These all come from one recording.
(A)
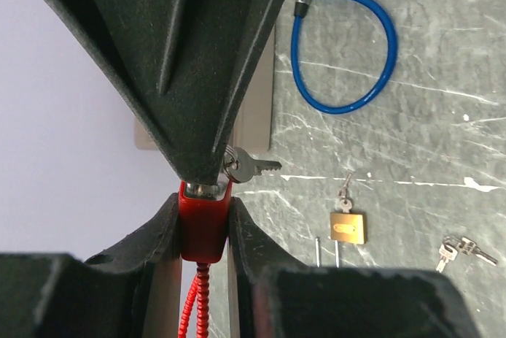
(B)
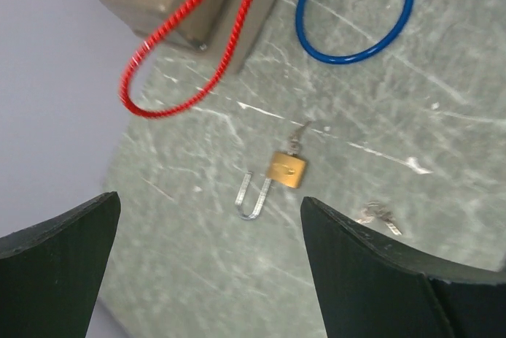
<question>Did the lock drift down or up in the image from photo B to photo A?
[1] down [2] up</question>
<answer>[1]</answer>
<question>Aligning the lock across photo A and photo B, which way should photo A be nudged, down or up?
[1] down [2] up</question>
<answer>[2]</answer>
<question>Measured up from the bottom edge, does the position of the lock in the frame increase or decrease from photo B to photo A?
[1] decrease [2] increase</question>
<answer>[1]</answer>
